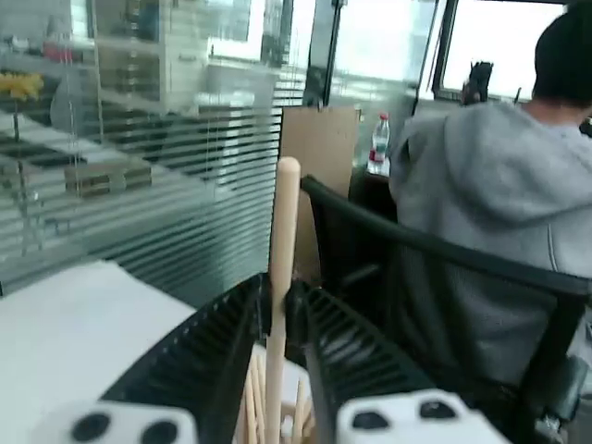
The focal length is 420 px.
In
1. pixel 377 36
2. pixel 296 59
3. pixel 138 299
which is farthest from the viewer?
pixel 377 36

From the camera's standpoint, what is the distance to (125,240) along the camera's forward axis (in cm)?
78.0

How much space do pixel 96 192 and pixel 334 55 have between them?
0.82m

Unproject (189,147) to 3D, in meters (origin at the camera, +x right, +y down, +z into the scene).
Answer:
(-0.239, -0.154, 0.859)

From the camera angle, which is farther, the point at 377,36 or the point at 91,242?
the point at 377,36

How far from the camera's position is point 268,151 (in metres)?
1.06

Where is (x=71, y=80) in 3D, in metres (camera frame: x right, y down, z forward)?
(-0.366, -0.223, 0.655)

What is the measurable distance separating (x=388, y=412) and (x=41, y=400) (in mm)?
516

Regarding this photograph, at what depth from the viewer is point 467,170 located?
0.71m

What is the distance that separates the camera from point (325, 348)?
9.7 centimetres

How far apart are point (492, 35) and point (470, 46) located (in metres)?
0.12

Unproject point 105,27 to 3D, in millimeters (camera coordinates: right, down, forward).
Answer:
(-321, -314, 674)

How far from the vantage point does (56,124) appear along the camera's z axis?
643 mm

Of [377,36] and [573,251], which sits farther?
[377,36]

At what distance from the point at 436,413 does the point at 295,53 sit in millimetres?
1114

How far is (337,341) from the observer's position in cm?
9.9

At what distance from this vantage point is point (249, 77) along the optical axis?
0.96 metres

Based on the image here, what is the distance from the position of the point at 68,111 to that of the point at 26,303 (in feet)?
0.98

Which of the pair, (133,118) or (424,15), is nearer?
(133,118)

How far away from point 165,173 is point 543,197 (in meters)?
0.67

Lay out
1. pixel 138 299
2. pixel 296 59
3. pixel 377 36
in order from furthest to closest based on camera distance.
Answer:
pixel 377 36
pixel 296 59
pixel 138 299

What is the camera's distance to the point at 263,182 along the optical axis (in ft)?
3.51

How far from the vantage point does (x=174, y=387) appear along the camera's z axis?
0.278ft
